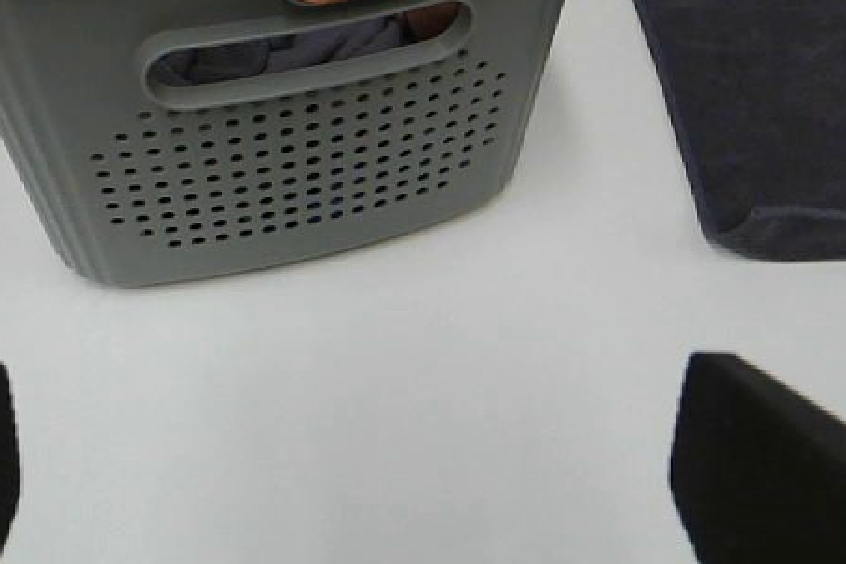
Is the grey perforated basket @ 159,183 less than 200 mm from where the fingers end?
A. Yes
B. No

B

